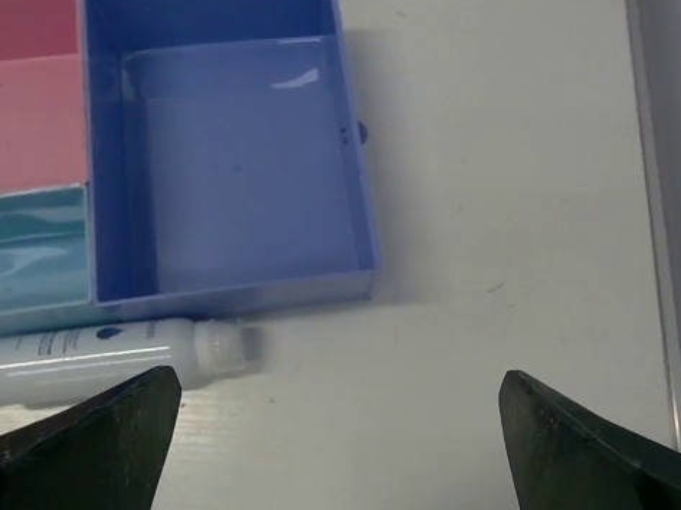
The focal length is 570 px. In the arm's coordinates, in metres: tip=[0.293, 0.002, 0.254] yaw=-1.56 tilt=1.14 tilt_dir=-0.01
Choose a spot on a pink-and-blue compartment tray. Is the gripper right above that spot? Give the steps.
Pink-and-blue compartment tray: pixel (231, 170)
Spot straight below the gripper: (337, 432)
Offset right in the picture ≈ -0.080 m
Offset up in the picture ≈ 0.187 m
Picture right, in the arm's axes = (cos(yaw), sin(yaw)) = (cos(-1.56), sin(-1.56)) = (0.011, -1.000)
Picture up, in the arm's axes = (-sin(yaw), cos(yaw)) = (1.000, 0.011)
Move = offset right × picture right + offset up × picture up = -0.080 × (0.011, -1.000) + 0.187 × (1.000, 0.011) = (0.186, 0.082) m
New position = tip + move = (0.293, 0.002) + (0.186, 0.082) = (0.479, 0.084) m
Length of the move = √(0.186² + 0.082²) = 0.203 m
Lined up (within 0.02 m)? 0.203 ≥ 0.02, so no
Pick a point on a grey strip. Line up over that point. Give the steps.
Grey strip: pixel (655, 213)
Spot straight below the gripper: (337, 432)
Offset right in the picture ≈ 0.244 m
Offset up in the picture ≈ 0.165 m
Picture right, in the arm's axes = (cos(yaw), sin(yaw)) = (cos(-1.56), sin(-1.56)) = (0.011, -1.000)
Picture up, in the arm's axes = (-sin(yaw), cos(yaw)) = (1.000, 0.011)
Move = offset right × picture right + offset up × picture up = 0.244 × (0.011, -1.000) + 0.165 × (1.000, 0.011) = (0.168, -0.242) m
New position = tip + move = (0.293, 0.002) + (0.168, -0.242) = (0.461, -0.240) m
Length of the move = √(0.168² + (-0.242)²) = 0.295 m
Lined up to begin with (within 0.02 m)? 0.295 ≥ 0.02, so no
